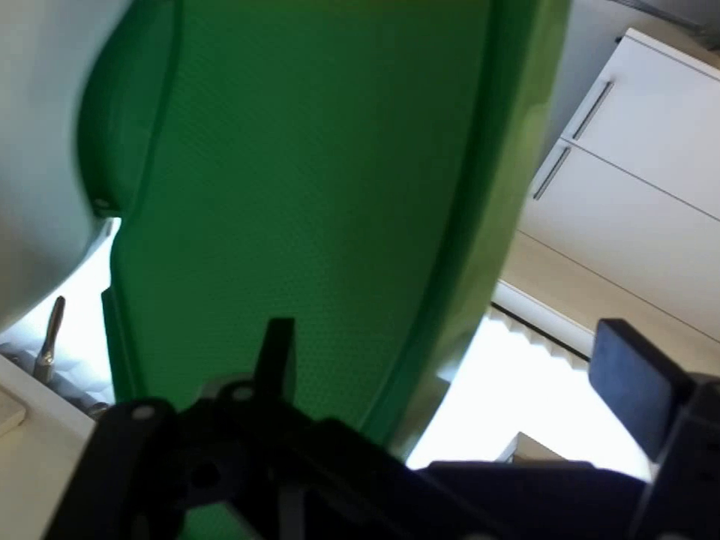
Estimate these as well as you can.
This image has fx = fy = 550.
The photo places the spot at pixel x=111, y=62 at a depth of 0.9 ft.
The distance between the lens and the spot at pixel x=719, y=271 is 5.2 ft.
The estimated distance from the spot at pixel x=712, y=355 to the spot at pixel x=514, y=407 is 2.0 ft.
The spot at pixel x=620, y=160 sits 5.1 ft from the camera.
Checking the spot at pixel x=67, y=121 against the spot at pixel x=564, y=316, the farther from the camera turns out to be the spot at pixel x=564, y=316.
